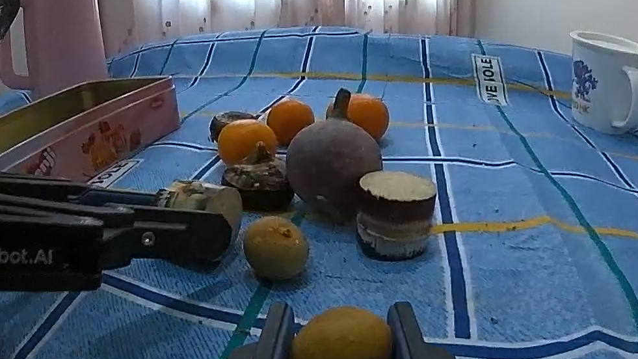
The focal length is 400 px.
Which horizontal direction does the pink tin at (84, 127) take toward the small yellow fruit at (276, 248) in this image, right or left?
Right.
Relative to the pink tin at (84, 127), which way is the white mug in the photo: right or left?
Right.
Is the small yellow fruit at (276, 248) under 5.6 cm wide?
Yes.
The small yellow fruit at (276, 248) is fixed in place. Closer to the camera or farther from it: which way does the white mug have to go to reach it?
Closer.
When the white mug is moved to the small yellow fruit at (276, 248), is the motion up or down in the image?
Down.
